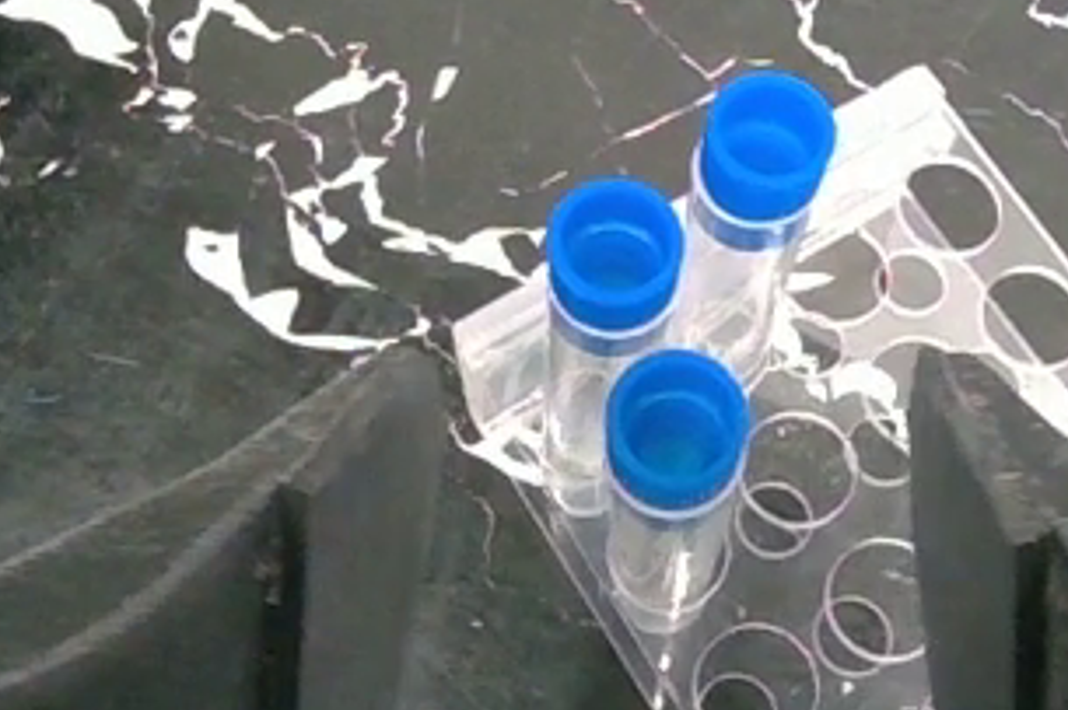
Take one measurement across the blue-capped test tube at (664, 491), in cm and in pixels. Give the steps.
Physical size ≈ 1.1 cm
Endpoints: (614, 491), (733, 491)
Size in pixels = 733 - 614 = 119 px
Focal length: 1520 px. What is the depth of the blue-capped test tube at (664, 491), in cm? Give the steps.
Depth = focal length * physical size / size in pixels = 1520 * 1.1 / 119 = 14.1 cm
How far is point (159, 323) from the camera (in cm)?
22.3
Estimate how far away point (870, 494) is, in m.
0.216
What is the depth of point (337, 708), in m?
0.117
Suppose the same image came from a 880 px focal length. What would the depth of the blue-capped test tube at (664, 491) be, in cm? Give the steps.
Depth = focal length * physical size / size in pixels = 880 * 1.1 / 119 = 8.1 cm
